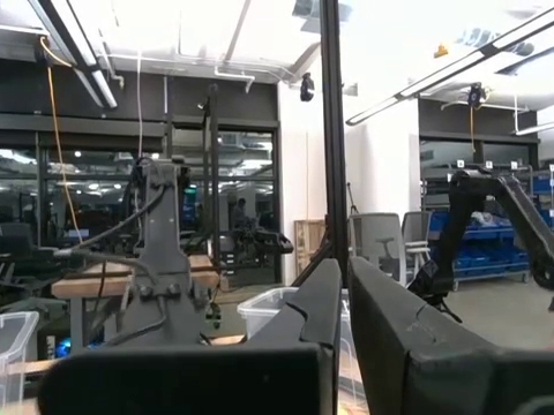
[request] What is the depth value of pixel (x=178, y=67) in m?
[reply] 4.44
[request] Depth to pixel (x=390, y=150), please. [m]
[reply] 4.46
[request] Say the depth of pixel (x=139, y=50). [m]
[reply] 4.09
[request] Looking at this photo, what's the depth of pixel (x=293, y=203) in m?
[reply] 4.58
